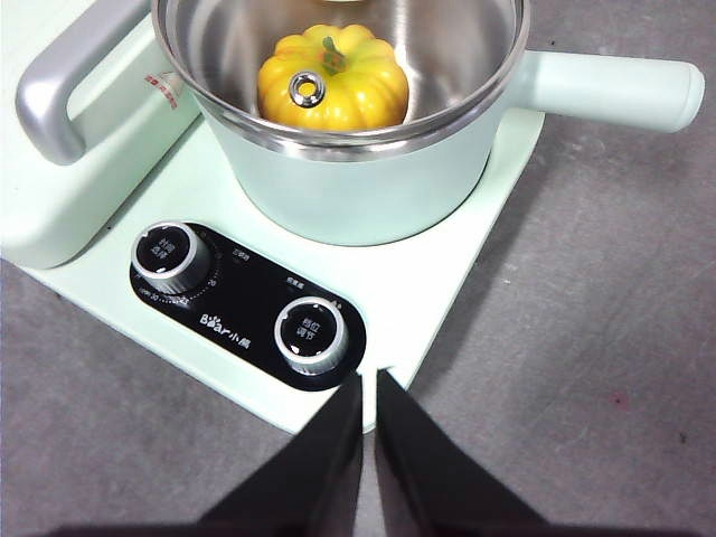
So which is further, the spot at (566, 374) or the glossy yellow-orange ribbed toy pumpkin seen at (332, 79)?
spot at (566, 374)
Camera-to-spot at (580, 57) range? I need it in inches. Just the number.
9.2
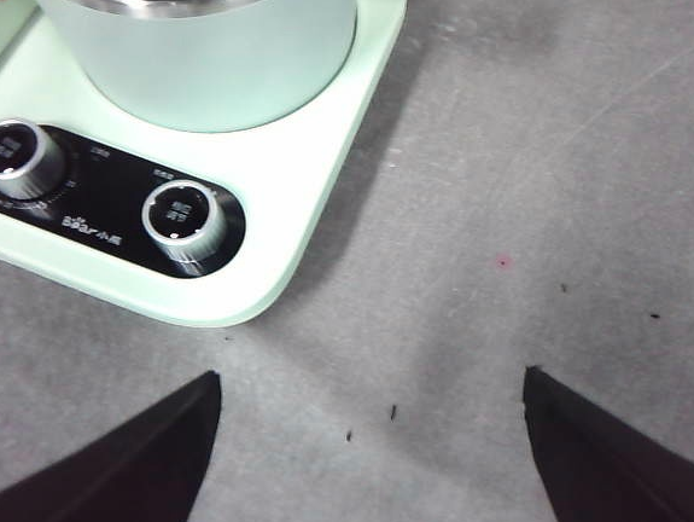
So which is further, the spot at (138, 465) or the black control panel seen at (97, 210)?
black control panel seen at (97, 210)
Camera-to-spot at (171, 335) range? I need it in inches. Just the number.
12.0
